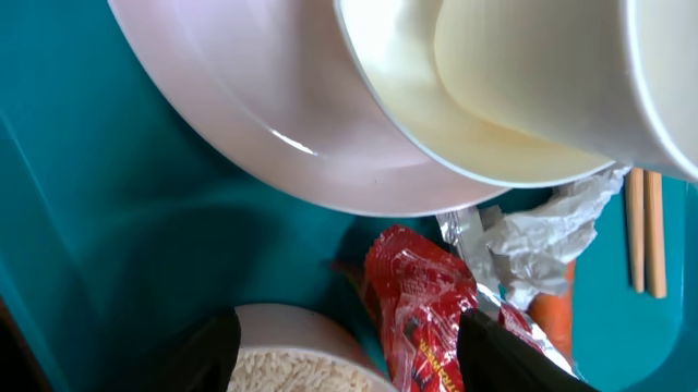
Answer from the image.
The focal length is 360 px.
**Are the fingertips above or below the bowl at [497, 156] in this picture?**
Below.

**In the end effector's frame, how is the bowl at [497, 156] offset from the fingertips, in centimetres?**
Right: 4.7 centimetres, up: 3.5 centimetres and forward: 3.3 centimetres.

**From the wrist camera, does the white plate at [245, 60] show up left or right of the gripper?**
Left.

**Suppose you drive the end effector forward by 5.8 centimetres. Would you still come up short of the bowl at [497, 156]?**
No.

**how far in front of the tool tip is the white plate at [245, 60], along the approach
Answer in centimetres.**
5.9 centimetres.

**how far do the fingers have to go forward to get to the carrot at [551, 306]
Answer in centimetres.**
4.7 centimetres.

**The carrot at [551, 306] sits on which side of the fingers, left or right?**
Right.

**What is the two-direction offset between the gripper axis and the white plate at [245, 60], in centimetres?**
Left: 3.5 centimetres and up: 6.1 centimetres.

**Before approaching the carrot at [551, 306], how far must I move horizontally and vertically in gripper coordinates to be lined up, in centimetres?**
Right: 8.9 centimetres and down: 3.8 centimetres.

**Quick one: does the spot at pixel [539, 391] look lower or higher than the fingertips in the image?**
Lower.

